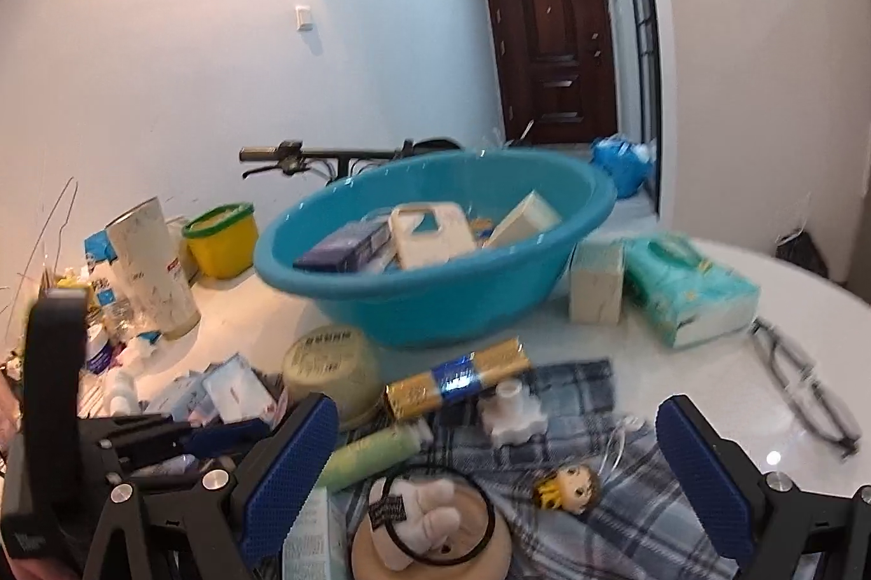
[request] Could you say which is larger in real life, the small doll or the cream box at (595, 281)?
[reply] cream box
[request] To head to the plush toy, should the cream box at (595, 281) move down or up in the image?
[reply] down
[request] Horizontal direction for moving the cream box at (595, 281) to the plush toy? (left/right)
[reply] left
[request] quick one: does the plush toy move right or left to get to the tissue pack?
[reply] right
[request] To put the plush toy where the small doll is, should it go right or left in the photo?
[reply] right
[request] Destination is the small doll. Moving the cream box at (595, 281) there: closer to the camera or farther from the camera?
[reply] closer
